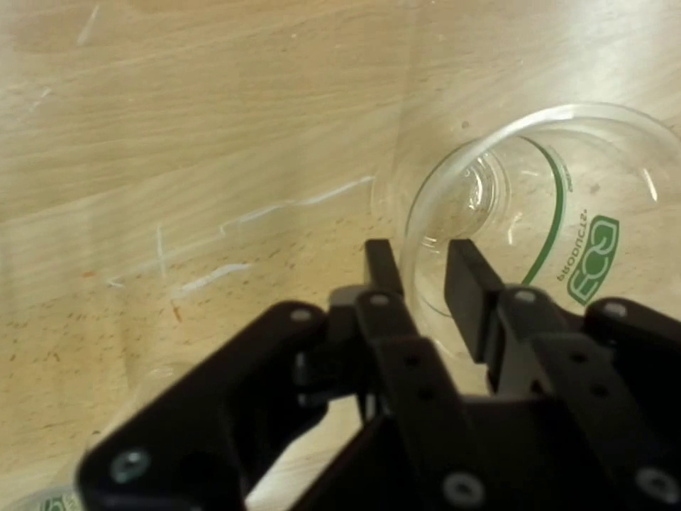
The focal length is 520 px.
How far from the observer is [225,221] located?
246 mm

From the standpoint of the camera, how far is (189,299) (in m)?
0.259

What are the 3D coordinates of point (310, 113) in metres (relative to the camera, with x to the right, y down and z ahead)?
(-0.014, -0.064, 0.232)

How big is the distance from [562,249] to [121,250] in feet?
0.730

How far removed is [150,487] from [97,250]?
19.6cm

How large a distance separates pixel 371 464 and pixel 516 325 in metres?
0.053

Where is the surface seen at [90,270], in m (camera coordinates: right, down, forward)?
(-0.121, 0.007, 0.251)

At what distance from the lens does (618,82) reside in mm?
233

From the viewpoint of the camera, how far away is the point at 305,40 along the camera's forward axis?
0.725ft

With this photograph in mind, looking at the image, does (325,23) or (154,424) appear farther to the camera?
(325,23)

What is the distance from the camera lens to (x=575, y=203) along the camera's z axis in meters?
0.263

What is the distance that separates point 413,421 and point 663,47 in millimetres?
230

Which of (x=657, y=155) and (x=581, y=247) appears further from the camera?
(x=581, y=247)

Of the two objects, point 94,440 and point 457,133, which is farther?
point 94,440

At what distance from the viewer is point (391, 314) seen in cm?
12.4

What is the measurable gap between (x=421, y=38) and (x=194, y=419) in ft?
0.624

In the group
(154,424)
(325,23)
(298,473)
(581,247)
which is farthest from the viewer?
(298,473)

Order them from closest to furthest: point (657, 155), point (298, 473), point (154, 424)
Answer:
point (154, 424) < point (657, 155) < point (298, 473)

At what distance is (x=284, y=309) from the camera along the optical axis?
125 millimetres

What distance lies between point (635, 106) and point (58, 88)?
0.258 meters

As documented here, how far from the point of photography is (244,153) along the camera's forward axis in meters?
0.236

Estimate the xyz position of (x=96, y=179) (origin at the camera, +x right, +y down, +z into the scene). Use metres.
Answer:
(-0.111, -0.035, 0.237)

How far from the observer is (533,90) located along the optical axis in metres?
0.232
